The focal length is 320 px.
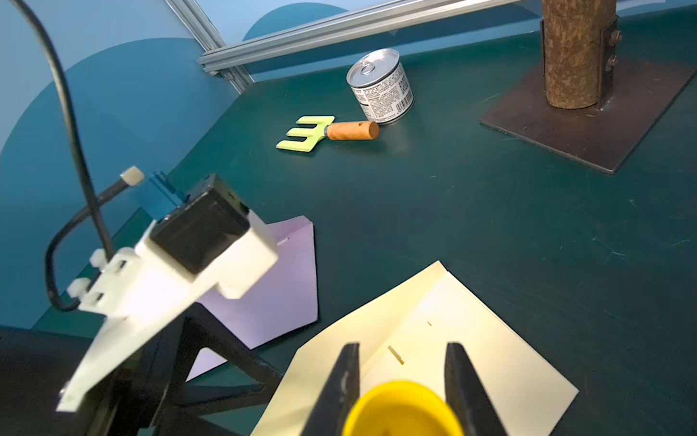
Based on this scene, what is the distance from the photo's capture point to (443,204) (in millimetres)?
318

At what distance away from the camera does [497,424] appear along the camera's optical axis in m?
0.071

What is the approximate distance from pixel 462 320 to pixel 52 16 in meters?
0.721

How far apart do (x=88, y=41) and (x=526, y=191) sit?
713mm

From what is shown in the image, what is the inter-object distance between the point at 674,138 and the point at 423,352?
0.898 feet

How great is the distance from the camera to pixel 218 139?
2.250ft

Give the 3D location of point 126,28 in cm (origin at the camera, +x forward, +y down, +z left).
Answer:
(61.0, -32.1, 39.5)

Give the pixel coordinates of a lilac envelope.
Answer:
(276,292)

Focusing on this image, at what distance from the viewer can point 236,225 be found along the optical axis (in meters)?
0.150

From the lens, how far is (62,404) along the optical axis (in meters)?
0.147

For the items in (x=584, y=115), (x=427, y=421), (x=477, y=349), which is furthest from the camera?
(x=584, y=115)

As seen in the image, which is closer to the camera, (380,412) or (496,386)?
(380,412)

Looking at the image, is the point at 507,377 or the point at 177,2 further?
the point at 177,2

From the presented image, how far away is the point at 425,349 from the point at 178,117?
0.662 metres

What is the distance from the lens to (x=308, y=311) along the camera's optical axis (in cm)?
32.3

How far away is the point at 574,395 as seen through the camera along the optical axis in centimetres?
18.9

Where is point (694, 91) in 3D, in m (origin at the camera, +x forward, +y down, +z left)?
(0.248, -0.109, -0.325)

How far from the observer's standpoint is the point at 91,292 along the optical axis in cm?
16.1
